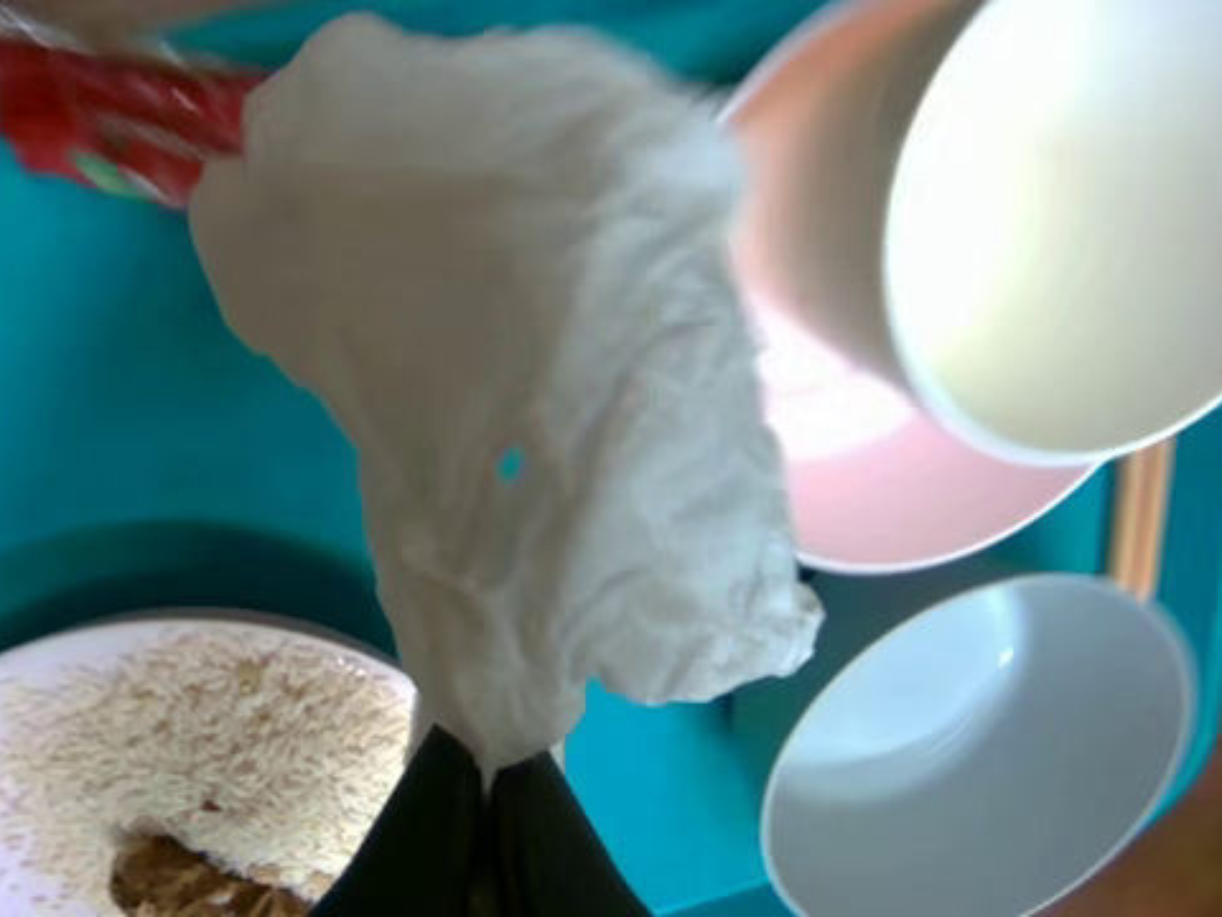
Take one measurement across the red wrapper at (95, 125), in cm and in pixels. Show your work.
Actual span ~ 2.5 cm
Endpoints: (82, 182), (114, 51)
Span in the image = sqrt((114 - 82)**2 + (182 - 51)**2) = 135 px
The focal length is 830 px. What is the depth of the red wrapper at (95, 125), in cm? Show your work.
Depth = focal length * actual span / span in the image = 830 * 2.5 / 135 = 15.4 cm
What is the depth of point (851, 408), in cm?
21.6
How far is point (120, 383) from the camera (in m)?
0.190
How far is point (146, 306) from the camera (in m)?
0.185
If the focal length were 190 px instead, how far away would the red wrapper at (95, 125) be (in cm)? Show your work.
Depth = focal length * actual span / span in the image = 190 * 2.5 / 135 = 3.5 cm
